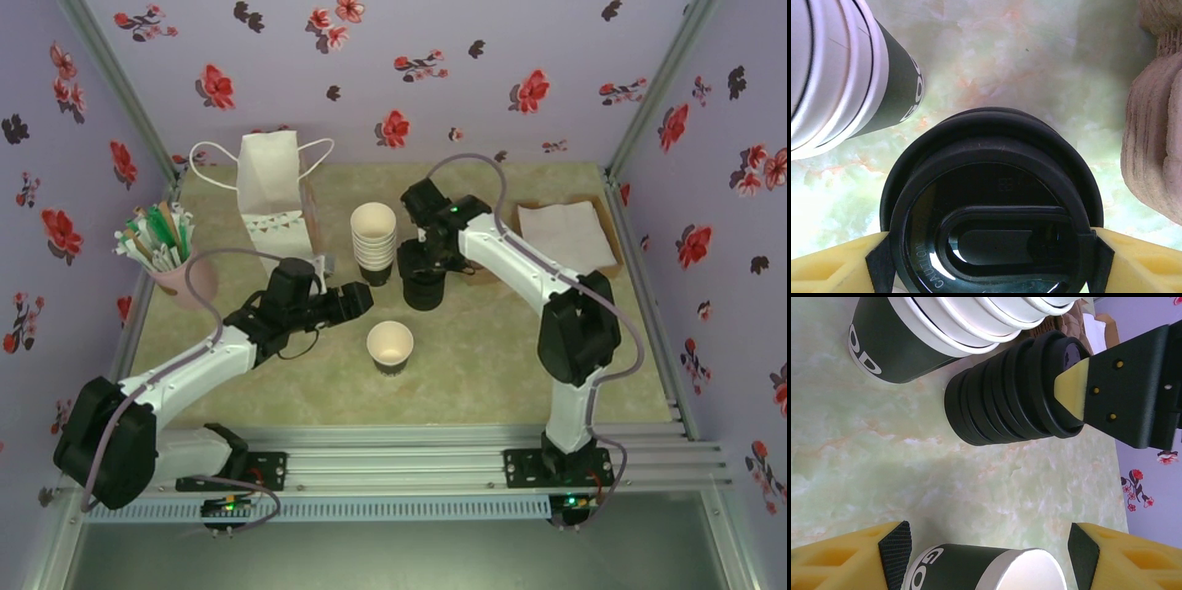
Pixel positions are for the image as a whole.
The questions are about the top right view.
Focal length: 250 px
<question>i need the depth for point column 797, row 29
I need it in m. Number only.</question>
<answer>0.062</answer>
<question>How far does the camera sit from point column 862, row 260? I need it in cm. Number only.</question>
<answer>7.0</answer>
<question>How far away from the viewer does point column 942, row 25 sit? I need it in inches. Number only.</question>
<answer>8.1</answer>
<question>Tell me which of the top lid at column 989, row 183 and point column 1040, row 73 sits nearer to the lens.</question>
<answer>top lid at column 989, row 183</answer>
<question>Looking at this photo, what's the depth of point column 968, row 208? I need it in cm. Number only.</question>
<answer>8.3</answer>
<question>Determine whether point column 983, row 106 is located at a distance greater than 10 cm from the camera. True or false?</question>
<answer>True.</answer>
